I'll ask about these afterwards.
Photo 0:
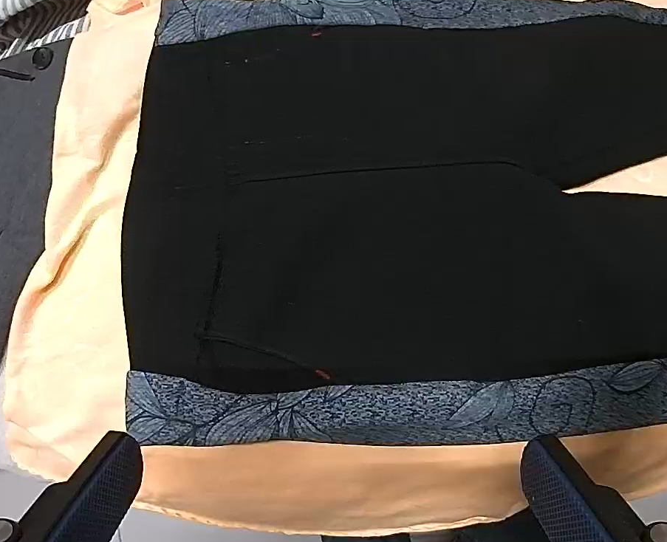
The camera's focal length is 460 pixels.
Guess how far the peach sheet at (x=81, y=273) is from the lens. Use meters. 0.309
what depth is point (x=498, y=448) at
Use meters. 0.274
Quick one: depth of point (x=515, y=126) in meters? 0.317
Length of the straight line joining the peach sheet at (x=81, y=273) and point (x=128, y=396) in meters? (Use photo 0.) 0.108
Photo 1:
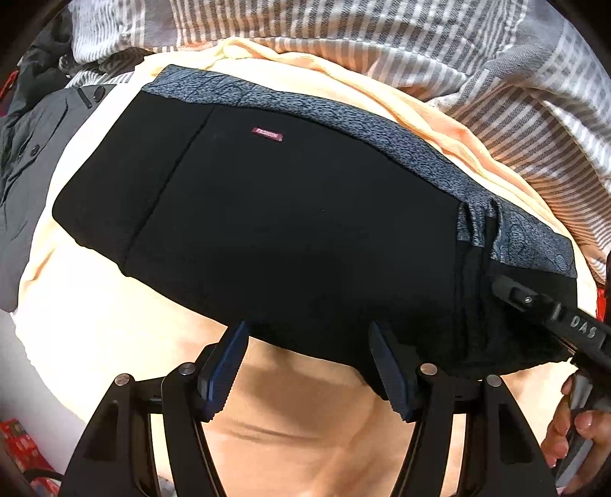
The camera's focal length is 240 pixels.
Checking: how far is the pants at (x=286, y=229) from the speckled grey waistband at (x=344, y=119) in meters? 0.097
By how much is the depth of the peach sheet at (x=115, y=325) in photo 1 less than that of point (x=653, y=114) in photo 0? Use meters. 0.170
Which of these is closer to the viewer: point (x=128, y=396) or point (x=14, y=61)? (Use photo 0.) point (x=128, y=396)
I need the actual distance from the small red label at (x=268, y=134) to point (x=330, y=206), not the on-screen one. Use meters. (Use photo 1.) 0.071
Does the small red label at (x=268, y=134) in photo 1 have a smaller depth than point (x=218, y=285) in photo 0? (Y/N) Y
